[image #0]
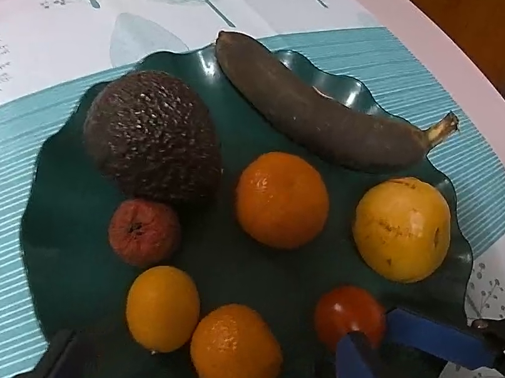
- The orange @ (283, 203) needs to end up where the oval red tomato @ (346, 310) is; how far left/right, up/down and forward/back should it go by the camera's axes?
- right 0.028 m, down 0.047 m, back 0.006 m
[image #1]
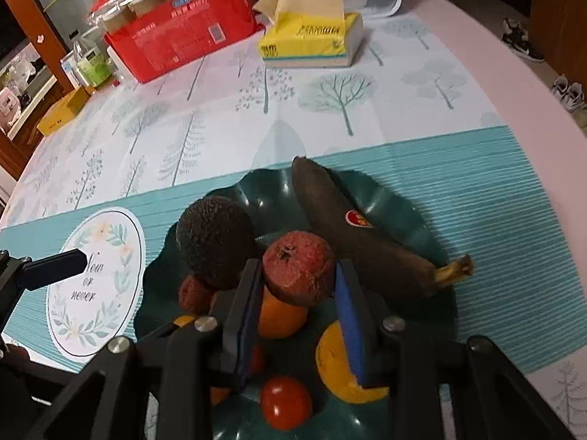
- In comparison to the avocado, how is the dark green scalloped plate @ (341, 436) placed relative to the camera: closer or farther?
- closer
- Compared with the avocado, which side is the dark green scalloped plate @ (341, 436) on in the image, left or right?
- right
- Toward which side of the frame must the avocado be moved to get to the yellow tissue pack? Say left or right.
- right
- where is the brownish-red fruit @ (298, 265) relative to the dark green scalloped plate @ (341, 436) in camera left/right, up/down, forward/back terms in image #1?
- left 0.026 m, up 0.121 m, back 0.020 m
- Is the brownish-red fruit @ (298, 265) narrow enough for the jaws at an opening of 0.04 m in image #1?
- yes
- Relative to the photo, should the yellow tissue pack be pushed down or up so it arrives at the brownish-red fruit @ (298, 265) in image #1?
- down
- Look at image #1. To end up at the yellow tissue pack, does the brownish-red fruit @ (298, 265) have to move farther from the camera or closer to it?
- farther
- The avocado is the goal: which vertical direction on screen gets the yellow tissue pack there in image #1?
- down
